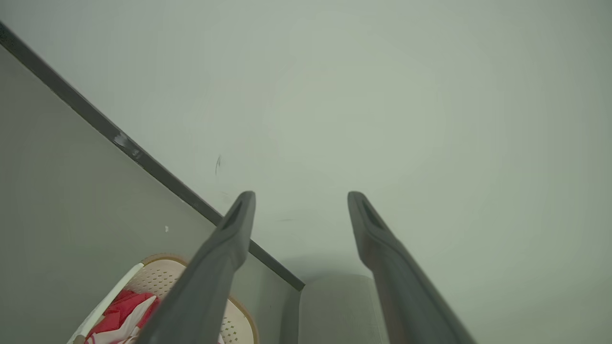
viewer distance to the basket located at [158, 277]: 40.3 cm
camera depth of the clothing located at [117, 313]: 33.4 cm
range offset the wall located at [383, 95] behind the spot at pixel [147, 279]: 10.2 cm
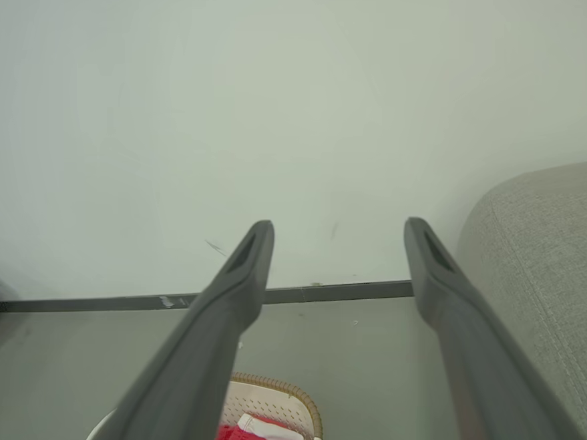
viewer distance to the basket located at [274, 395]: 44.1 cm
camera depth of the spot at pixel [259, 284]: 9.1 cm
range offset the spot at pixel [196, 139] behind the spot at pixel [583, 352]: 35.6 cm
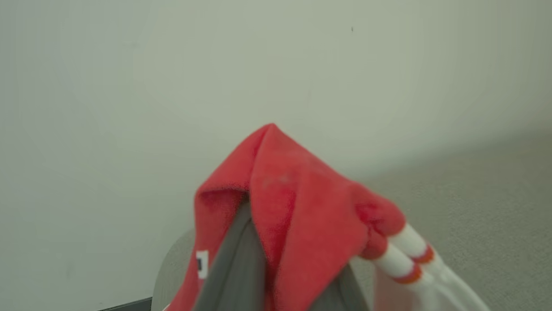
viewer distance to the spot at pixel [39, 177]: 43.2 cm
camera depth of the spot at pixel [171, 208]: 51.8 cm
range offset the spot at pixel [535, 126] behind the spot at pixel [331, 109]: 7.4 cm
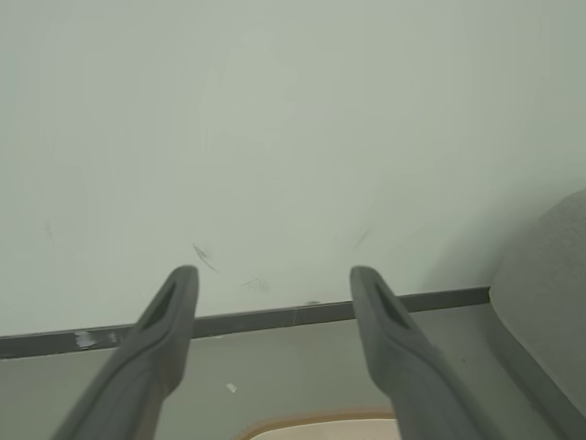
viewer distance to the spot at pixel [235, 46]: 41.0 cm
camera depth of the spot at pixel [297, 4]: 40.1 cm
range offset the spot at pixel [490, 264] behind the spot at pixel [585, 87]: 18.2 cm
